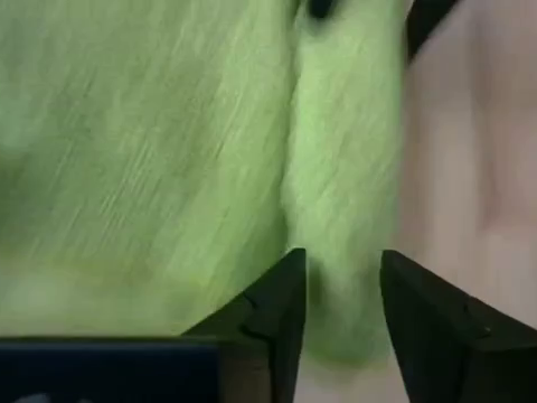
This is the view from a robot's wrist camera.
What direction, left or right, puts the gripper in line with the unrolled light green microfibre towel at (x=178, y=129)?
left
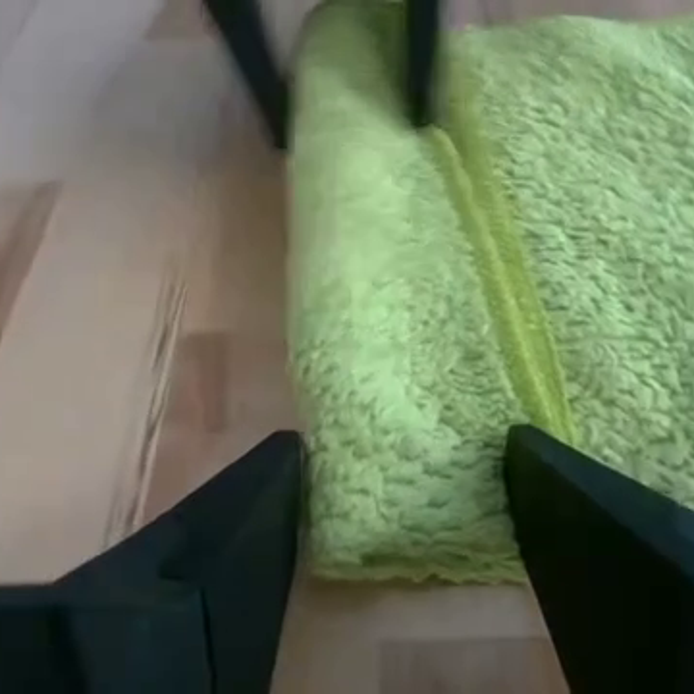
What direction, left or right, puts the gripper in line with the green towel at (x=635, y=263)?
right
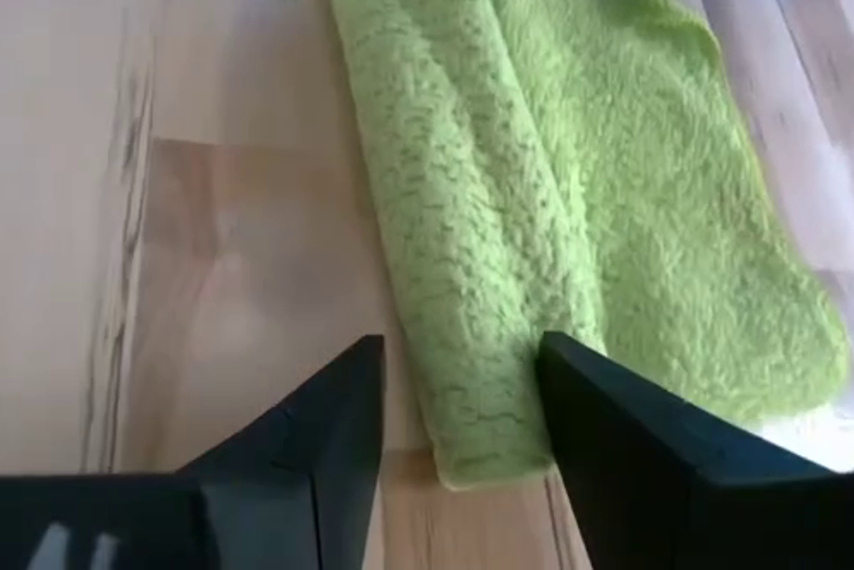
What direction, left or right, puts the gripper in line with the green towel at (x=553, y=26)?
right
